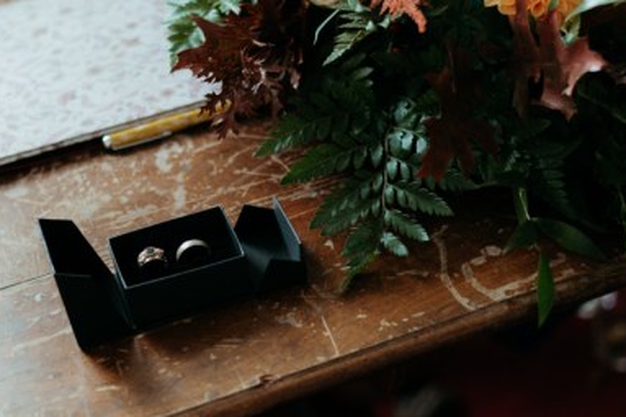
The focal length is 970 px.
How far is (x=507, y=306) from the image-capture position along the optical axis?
0.74 m

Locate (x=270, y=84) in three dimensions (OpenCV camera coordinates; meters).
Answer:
(-0.04, -0.10, 0.81)

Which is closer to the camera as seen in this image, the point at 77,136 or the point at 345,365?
the point at 345,365

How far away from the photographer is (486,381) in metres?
1.60

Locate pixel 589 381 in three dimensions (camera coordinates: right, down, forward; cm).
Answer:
(45, 28, 159)

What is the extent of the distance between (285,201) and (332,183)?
1.8 inches

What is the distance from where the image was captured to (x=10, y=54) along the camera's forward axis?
102 cm

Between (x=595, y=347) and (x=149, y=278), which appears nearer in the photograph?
(x=149, y=278)

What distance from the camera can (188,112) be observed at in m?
0.93

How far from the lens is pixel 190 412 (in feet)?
2.24

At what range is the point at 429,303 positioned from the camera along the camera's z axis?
0.75 meters

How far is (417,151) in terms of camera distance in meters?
0.78

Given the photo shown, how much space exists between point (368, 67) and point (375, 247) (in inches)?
5.9

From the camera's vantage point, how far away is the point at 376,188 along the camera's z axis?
0.79 m

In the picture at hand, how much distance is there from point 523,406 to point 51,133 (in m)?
0.96

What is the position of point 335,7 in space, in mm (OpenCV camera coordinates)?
(18, -165, 802)

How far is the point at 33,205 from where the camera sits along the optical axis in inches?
33.6

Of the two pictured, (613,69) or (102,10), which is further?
(102,10)

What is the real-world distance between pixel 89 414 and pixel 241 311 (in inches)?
5.6

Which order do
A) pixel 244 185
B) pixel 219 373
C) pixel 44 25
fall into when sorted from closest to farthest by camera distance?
pixel 219 373 < pixel 244 185 < pixel 44 25

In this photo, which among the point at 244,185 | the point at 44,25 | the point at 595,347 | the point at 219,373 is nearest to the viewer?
the point at 219,373

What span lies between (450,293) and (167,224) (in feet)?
0.76

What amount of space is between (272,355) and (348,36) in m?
0.27
